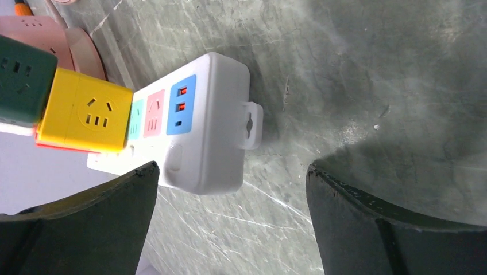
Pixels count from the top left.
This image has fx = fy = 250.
**Question:** Would shoving the yellow cube adapter rightward bring it closer to the middle of the picture?
**Answer:** yes

**Question:** Exchanging the yellow cube adapter with the white power strip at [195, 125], does the white power strip travel toward the image's left or right side?
**Answer:** left

**Question:** If a photographer sorted just the white power strip and the yellow cube adapter into near and far layers, would the white power strip go in the foreground or the background?
**Answer:** the foreground

**Question:** Using a depth slice that isolates whichever of the white power strip and the yellow cube adapter is nearer, would the slice contain the yellow cube adapter?
**Answer:** no

